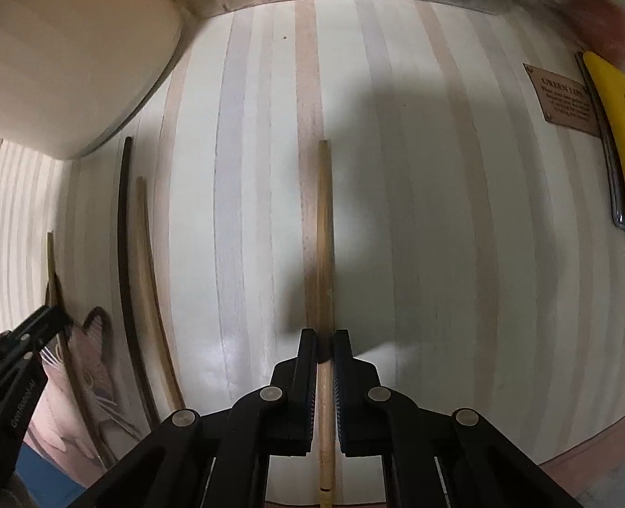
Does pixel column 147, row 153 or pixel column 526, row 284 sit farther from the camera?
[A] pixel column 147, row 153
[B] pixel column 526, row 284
A
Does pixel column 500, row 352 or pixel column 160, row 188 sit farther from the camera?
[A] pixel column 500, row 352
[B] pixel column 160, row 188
B
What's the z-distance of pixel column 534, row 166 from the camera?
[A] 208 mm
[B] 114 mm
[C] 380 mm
B
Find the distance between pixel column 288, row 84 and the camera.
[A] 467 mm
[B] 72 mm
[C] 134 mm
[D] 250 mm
C
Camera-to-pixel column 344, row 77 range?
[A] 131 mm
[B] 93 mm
A
